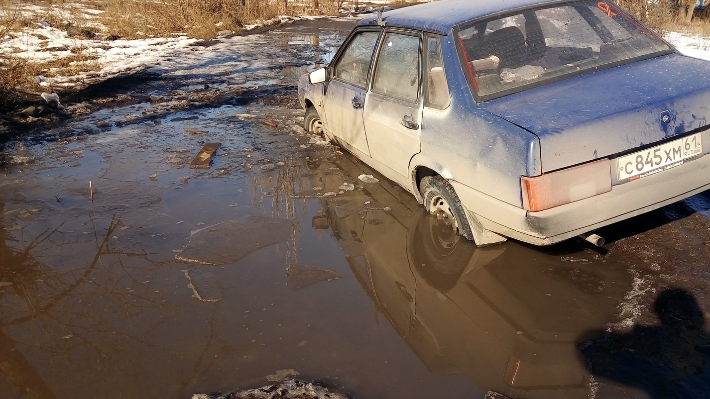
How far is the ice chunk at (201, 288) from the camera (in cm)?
348.4
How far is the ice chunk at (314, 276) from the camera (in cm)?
359.6
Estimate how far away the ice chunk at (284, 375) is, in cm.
264.8
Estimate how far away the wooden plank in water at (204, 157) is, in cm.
586.5
